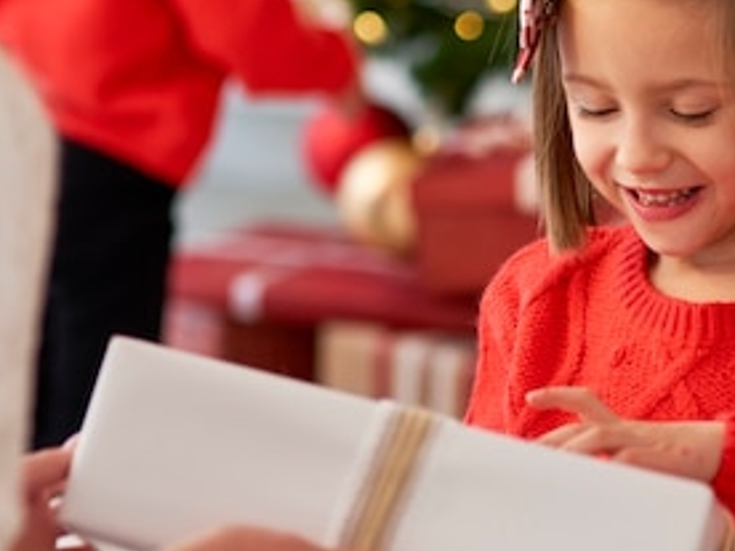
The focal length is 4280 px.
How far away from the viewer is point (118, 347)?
221cm

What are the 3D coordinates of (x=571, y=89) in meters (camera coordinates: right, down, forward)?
(0.12, -0.11, 2.47)

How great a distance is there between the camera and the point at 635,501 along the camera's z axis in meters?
2.07

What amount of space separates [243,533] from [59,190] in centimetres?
263

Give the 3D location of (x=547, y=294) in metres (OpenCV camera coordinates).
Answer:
(0.11, 0.01, 2.57)

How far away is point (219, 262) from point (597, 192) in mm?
3135

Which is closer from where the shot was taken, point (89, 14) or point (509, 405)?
point (509, 405)

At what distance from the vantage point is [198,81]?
4727 millimetres

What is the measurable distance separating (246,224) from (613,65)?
4.48 m

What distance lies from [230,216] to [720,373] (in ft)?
16.5

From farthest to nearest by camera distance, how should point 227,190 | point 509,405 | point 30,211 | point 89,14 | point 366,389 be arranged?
point 227,190
point 366,389
point 89,14
point 509,405
point 30,211

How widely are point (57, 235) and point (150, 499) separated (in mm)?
2424

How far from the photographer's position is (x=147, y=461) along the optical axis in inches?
86.4

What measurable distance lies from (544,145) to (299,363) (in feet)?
9.83

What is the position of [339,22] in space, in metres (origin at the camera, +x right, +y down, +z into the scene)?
(-0.04, -0.34, 5.79)

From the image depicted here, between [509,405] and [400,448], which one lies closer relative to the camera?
[400,448]

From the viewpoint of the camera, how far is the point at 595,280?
2.57 metres

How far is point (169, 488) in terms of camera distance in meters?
2.19

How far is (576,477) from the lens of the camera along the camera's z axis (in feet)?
6.84

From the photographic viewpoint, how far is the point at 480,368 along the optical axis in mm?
2606

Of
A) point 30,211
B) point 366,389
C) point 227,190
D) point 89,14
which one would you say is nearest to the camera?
point 30,211

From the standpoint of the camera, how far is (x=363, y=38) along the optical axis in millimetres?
5897

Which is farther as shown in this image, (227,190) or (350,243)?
(227,190)
